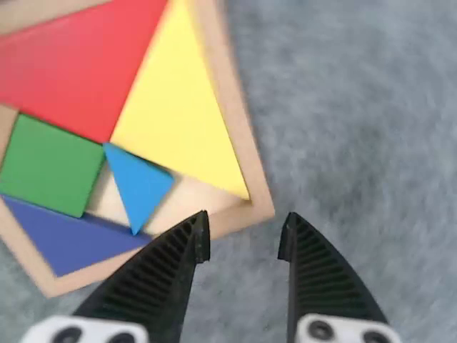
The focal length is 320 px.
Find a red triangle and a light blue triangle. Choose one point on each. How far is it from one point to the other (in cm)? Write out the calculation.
Red triangle: pixel (68, 68), depth ≈ 13.6 cm
Light blue triangle: pixel (143, 184), depth ≈ 15.9 cm
Difference across the image ≈ 5.5 cm
Depth difference = 15.9 - 13.6 = 2.3 cm
Straight-line distance = √(difference across the image² + depth difference²) = √(5.5² + 2.3²) = 6.0 cm
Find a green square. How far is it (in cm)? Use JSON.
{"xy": [51, 166], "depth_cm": 14.7}
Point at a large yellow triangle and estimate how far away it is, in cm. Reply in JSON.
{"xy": [170, 124], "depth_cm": 15.3}
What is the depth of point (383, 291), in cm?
22.6
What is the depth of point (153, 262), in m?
0.099
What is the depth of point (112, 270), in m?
0.168
